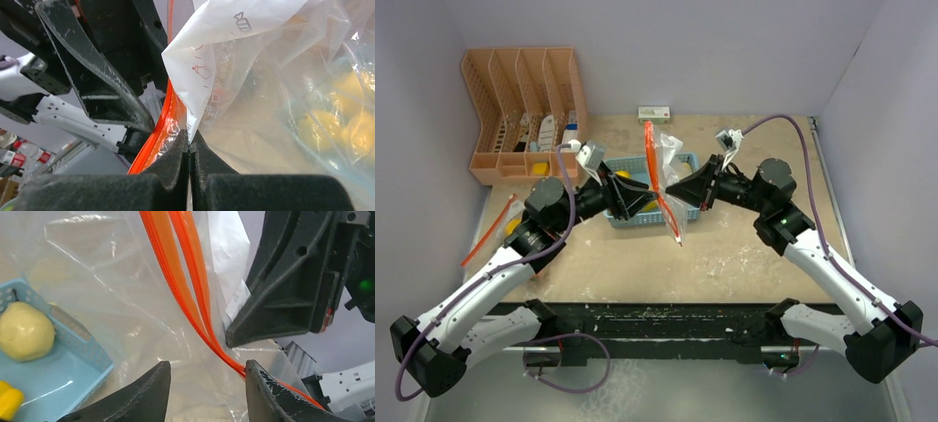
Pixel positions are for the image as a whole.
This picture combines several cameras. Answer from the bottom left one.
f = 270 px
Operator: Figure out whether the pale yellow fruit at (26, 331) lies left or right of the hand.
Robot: Left
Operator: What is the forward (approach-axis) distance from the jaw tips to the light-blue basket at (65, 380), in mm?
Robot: ~138mm
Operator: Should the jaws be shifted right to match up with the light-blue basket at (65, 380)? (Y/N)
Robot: N
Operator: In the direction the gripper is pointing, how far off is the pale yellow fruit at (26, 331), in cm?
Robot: ~17.0cm
